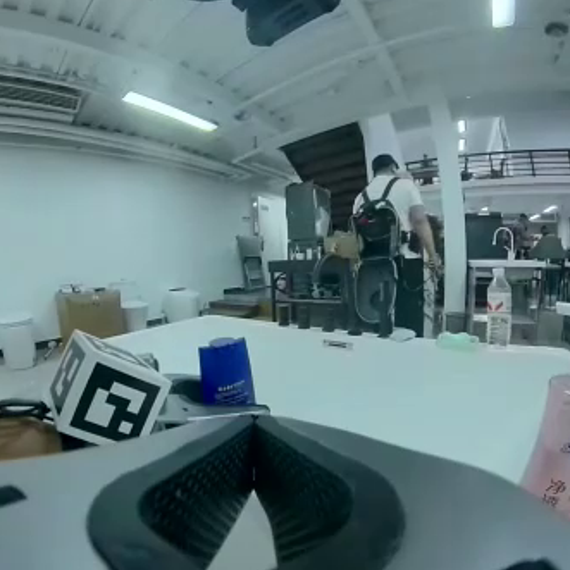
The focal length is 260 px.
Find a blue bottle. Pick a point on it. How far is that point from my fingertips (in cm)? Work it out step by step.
Where the fingertips would meet: at (241, 415), depth ≈ 10.7 cm
Blue bottle: at (223, 371), depth ≈ 25.6 cm
Forward = object depth - fingertip depth = 25.6 - 10.7 = 14.9 cm
Right of the fingertips ≈ -2.8 cm
Down from the fingertips ≈ 2.6 cm
Straight-line distance = sqrt(forward^2 + right^2 + down^2) = sqrt(14.9^2 + (-2.8)^2 + 2.6^2) = 15.4 cm
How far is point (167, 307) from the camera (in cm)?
360.1
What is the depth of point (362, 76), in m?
2.193
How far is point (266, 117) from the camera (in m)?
2.953
